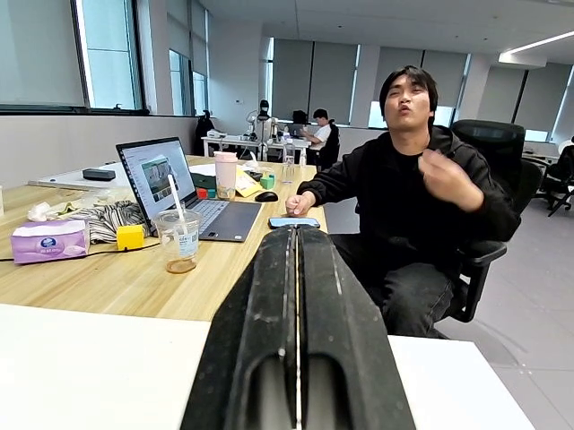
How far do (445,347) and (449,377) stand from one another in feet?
0.201

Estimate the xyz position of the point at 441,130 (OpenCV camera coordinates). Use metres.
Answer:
(0.482, -0.305, 0.883)

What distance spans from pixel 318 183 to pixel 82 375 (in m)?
0.829

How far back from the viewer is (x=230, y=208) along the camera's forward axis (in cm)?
98.7

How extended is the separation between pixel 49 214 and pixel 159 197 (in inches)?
12.04

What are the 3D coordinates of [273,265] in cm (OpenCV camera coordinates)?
(-0.5, 1.1, 7.1)

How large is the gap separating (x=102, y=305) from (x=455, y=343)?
23.20 inches

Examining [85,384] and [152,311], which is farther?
[152,311]

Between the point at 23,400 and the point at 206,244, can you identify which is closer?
the point at 23,400

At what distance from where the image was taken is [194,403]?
0.173 ft

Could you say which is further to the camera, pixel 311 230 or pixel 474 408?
pixel 474 408

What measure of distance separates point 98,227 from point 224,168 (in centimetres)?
49.7

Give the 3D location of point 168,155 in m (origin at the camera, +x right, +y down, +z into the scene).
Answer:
(-0.401, -0.224, 0.880)

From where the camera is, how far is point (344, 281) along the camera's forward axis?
0.065 metres

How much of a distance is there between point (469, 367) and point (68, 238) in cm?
77.5

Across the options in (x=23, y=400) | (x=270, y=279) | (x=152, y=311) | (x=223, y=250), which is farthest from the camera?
(x=223, y=250)

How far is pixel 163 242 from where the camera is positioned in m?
0.558

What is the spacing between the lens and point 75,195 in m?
1.001

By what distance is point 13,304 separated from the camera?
0.454m

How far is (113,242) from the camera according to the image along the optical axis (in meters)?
0.677

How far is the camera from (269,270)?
69 mm

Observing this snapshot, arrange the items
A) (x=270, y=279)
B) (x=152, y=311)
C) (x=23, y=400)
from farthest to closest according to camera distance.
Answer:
1. (x=152, y=311)
2. (x=23, y=400)
3. (x=270, y=279)

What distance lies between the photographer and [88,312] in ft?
1.479
